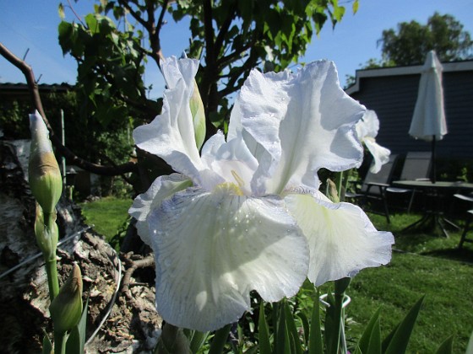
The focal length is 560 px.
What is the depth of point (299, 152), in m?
0.313
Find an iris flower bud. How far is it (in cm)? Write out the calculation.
Pixel: (43, 167)
Opposite edges: (35, 111), (50, 213)
Apparent size = sqrt((50 - 35)**2 + (213 - 111)**2) = 103 px
True size ~ 5.9 cm
Depth = focal length * true size / apparent size = 560 * 5.9 / 103 = 32.1 cm
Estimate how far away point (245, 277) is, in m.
0.272
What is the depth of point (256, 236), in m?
0.278
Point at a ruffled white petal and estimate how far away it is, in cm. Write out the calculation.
Pixel: (222, 255)
Opposite edges: (158, 272), (301, 235)
Apparent size = sqrt((301 - 158)**2 + (272 - 235)**2) = 148 px
True size ~ 7.2 cm
Depth = focal length * true size / apparent size = 560 * 7.2 / 148 = 27.2 cm
